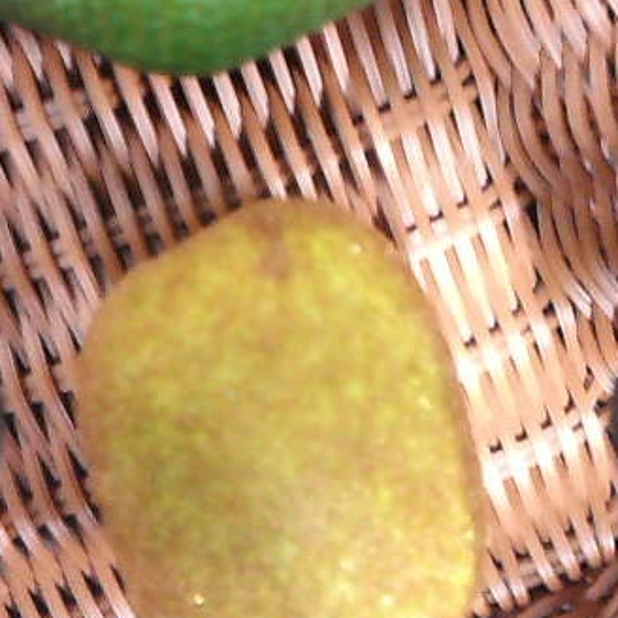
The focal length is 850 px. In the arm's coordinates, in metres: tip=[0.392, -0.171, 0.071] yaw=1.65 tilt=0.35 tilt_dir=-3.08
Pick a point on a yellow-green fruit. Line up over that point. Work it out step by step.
Yellow-green fruit: pixel (285, 430)
Going straight down, the gripper lands at: (315, 400)
Error right in the image ≈ -0.004 m
Error up in the image ≈ -0.002 m
Image right, in the arm's axes = (cos(yaw), sin(yaw)) = (cos(1.65), sin(1.65)) = (-0.079, 0.997)
Image up, in the arm's axes = (-sin(yaw), cos(yaw)) = (-0.997, -0.079)
Move = error right · image right + error up · image up = -0.004 · (-0.079, 0.997) + (-0.002) · (-0.997, -0.079) = (0.002, -0.004) m
Goal = tip + move = (0.392, -0.171) + (0.002, -0.004) = (0.394, -0.175) m
Distance to move = √(0.002² + (-0.004)²) = 0.004 m
Already lined up (within 0.02 m)? 0.004 < 0.02, so yes
